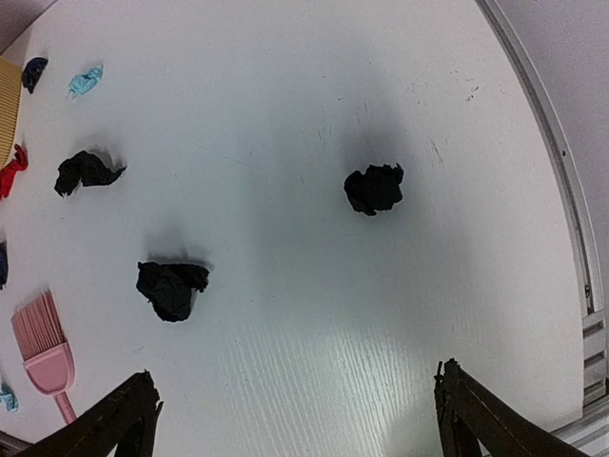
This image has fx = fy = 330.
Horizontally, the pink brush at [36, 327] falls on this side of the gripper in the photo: left
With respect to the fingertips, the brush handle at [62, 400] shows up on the left side of the frame.
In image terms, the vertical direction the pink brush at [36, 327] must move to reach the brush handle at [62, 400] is down.
